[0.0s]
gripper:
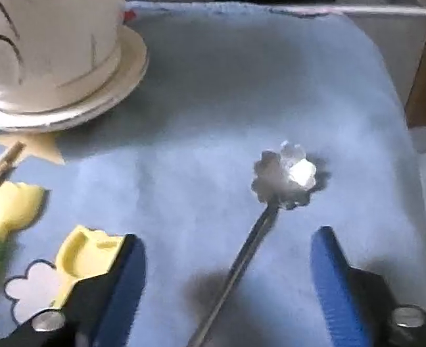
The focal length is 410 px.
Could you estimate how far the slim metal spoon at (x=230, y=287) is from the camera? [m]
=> approx. 0.140 m
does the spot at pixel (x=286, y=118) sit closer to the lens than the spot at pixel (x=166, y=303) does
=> nope
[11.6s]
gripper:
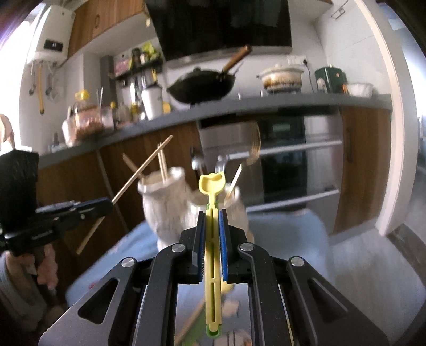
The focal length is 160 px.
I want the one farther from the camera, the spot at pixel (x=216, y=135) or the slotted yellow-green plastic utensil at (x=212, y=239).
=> the spot at pixel (x=216, y=135)
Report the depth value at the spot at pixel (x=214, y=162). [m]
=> approx. 0.599 m
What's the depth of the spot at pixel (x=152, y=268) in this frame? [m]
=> approx. 0.062 m
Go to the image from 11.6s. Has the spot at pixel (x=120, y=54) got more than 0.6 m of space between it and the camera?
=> yep
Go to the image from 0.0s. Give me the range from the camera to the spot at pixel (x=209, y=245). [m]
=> approx. 0.152 m
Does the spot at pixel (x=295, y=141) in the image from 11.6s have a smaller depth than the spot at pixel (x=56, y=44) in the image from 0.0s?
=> nope
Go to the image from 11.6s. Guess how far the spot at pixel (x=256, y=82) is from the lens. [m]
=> approx. 0.981 m
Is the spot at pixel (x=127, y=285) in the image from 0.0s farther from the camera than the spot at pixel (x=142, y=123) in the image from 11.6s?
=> nope
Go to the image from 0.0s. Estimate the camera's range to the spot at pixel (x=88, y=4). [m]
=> approx. 0.152 m
